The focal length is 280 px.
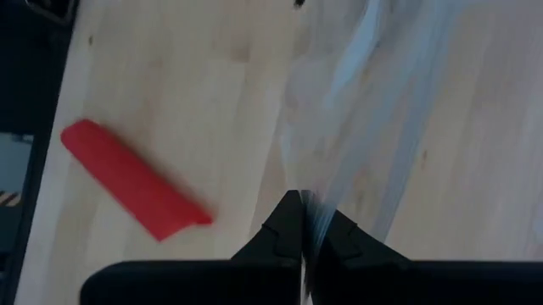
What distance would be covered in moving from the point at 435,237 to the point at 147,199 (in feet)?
0.904

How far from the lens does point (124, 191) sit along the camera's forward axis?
0.851 ft

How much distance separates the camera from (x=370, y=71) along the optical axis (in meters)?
0.255

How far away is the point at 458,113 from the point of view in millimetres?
256

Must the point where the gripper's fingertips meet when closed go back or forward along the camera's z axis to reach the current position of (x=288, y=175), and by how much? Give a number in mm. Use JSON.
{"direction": "forward", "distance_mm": 167}

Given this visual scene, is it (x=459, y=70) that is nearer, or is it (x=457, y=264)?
(x=457, y=264)

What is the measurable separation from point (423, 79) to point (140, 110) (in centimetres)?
28.7

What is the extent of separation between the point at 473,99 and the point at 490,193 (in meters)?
0.089

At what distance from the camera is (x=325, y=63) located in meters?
0.263

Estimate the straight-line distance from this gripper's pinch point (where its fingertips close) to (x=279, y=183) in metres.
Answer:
0.170

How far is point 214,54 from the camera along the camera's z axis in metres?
0.285

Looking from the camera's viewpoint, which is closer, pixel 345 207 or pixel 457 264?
pixel 457 264

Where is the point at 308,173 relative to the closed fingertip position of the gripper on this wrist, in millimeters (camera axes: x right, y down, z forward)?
(23, 1, 162)

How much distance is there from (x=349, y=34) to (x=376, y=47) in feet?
0.092

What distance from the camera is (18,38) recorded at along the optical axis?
31.4 centimetres

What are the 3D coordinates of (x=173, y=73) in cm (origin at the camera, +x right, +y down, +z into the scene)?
(-10.6, -8.5, 29.1)

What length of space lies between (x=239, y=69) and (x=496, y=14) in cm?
24.5

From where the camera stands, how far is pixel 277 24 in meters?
0.276

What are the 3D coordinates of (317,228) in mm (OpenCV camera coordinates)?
(12, 21, 76)

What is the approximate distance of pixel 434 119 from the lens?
0.259 m

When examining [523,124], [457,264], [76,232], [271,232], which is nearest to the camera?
[457,264]

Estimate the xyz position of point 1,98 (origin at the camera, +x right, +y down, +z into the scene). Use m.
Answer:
(-0.317, -0.064, 0.318)

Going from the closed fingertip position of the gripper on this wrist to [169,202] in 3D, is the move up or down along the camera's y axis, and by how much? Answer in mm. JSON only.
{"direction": "down", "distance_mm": 28}

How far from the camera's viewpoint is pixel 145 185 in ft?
0.865

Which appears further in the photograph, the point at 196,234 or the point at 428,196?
the point at 196,234

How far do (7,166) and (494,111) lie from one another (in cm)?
52.2

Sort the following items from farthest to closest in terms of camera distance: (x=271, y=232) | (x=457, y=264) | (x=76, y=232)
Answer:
(x=76, y=232) → (x=271, y=232) → (x=457, y=264)
